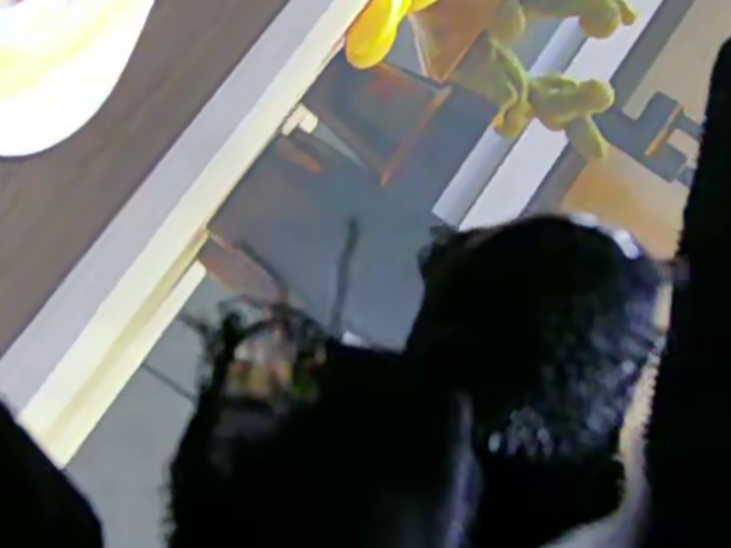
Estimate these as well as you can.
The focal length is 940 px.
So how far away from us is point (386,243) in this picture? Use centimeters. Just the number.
53.8
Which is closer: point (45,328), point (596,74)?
point (45,328)
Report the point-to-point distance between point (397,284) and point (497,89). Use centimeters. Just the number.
13.0
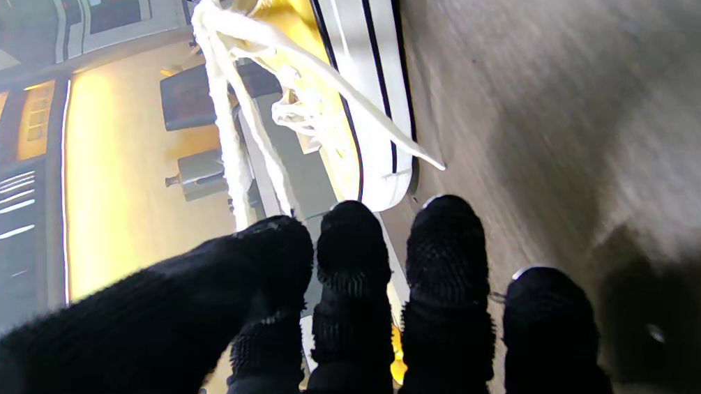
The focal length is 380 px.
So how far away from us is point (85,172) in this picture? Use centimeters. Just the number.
71.6
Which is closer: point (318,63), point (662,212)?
point (662,212)
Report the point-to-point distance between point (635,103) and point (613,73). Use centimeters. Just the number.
0.8
